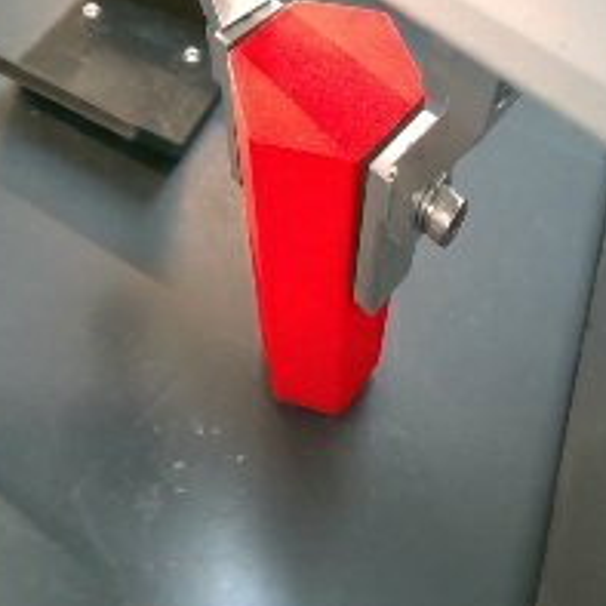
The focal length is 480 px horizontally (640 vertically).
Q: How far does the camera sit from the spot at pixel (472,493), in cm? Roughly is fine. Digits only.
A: 18
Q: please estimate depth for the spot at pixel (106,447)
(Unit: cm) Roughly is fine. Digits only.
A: 19
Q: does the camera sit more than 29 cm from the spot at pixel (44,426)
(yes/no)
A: no
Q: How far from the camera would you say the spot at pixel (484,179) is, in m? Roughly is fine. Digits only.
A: 0.25
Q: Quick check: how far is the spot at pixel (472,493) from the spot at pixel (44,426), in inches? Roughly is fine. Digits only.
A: 7
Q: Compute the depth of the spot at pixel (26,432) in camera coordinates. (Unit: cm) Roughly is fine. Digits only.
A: 19
